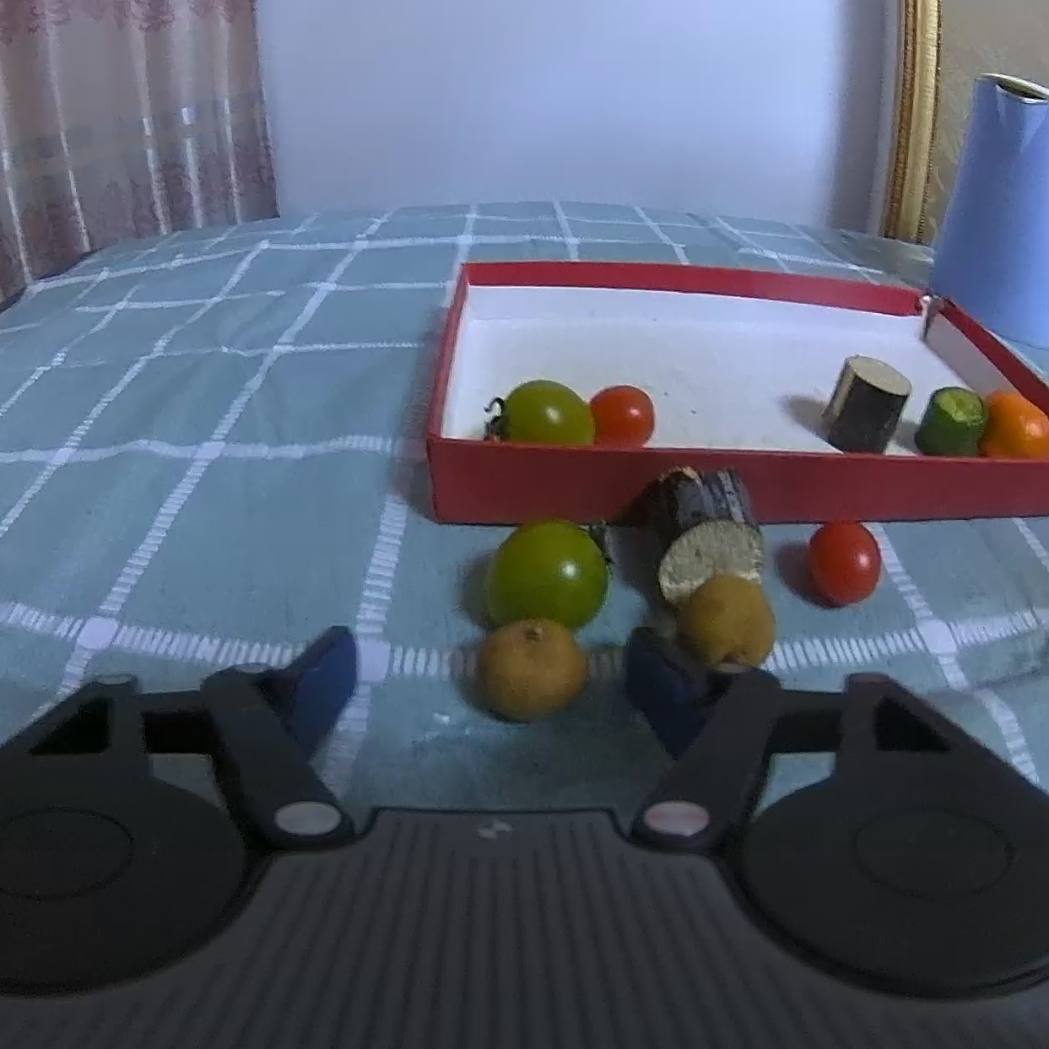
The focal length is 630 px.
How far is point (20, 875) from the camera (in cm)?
4.0
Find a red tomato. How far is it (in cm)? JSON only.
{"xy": [846, 555], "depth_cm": 17.1}
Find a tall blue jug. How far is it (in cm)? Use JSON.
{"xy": [1000, 277], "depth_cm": 37.9}
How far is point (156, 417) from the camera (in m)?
0.278
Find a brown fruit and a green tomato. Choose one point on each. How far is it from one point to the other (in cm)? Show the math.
Brown fruit: pixel (532, 662), depth ≈ 14.2 cm
Green tomato: pixel (550, 570), depth ≈ 15.9 cm
Offset in the image plane ≈ 2.0 cm
Depth offset = 15.9 - 14.2 = 1.7 cm
Total distance = √(offset in the image plane² + depth offset²) = √(2.0² + 1.7²) = 2.6 cm
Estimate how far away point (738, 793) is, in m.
0.064
